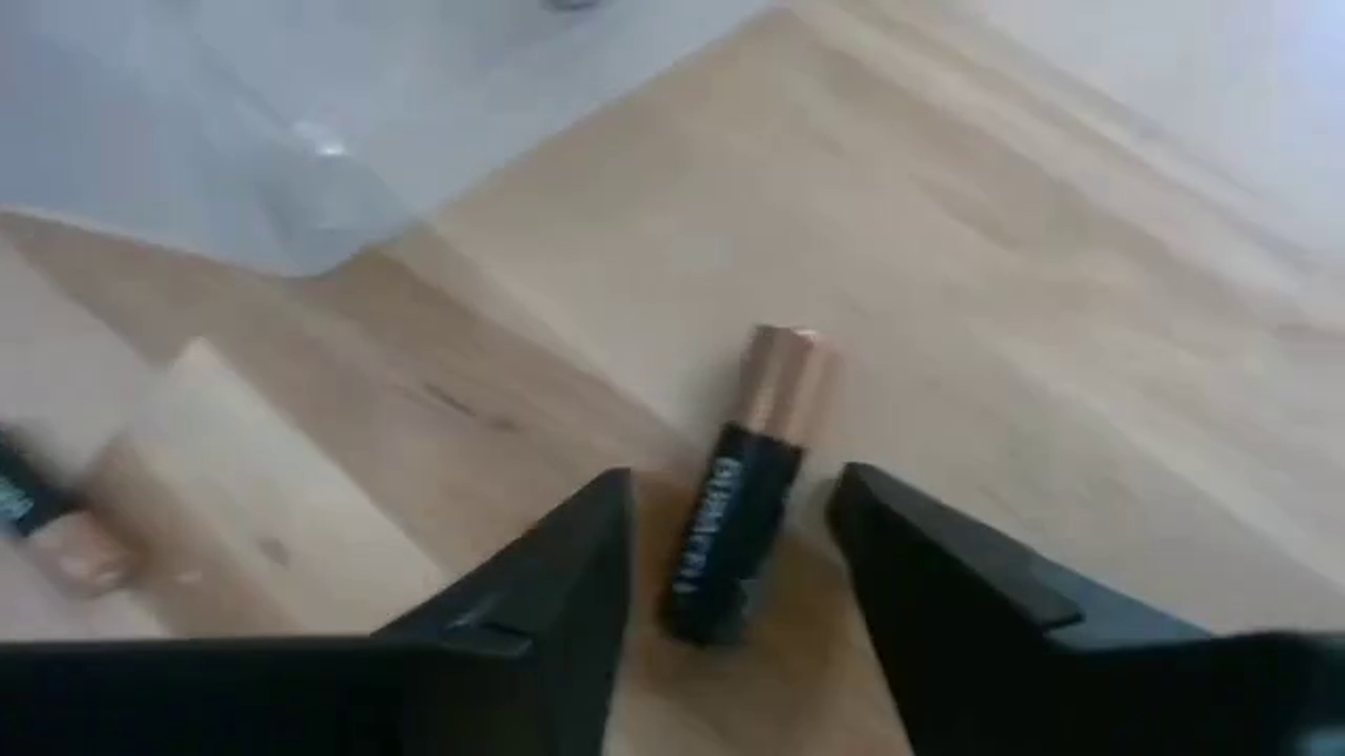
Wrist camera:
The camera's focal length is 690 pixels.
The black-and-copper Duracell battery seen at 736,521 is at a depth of 94 millimeters.
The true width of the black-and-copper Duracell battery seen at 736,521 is 11 millimeters.
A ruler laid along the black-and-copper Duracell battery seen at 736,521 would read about 46 millimeters.
